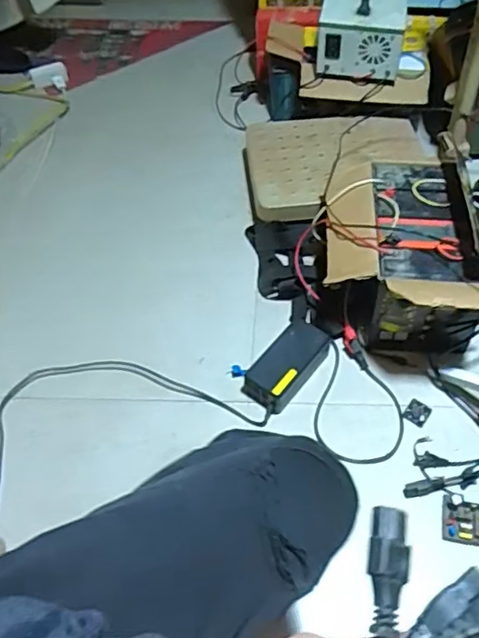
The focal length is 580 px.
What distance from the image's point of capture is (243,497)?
0.494 metres

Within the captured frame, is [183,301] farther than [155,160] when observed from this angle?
No

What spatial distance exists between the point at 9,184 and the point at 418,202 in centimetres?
92.9

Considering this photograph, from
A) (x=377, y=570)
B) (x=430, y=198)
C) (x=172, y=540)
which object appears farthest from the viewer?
(x=430, y=198)

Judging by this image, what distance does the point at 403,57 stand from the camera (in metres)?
1.295

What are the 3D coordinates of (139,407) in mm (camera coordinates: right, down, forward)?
(-174, 154, 1045)

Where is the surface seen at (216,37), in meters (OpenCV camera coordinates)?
(-0.069, -0.856, 1.711)

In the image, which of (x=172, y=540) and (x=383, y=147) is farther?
(x=383, y=147)

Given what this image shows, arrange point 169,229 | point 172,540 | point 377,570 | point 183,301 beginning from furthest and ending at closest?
point 169,229
point 183,301
point 172,540
point 377,570

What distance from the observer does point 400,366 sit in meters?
1.063

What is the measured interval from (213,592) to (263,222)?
2.891 feet

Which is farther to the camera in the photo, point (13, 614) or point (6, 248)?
point (6, 248)

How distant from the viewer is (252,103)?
1571 mm

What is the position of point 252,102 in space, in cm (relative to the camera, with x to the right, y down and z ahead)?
(3.8, -60.4, 157.0)

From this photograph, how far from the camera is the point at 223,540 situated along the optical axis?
0.479 m

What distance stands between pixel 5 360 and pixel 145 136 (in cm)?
64.1

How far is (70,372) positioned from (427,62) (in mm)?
1069

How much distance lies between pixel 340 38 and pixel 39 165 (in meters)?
0.767

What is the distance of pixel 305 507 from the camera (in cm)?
49.4

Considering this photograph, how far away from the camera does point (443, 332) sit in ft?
3.353

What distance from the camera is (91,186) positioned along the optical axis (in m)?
1.392

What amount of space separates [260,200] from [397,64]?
0.447 metres

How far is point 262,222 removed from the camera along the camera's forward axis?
4.064 ft
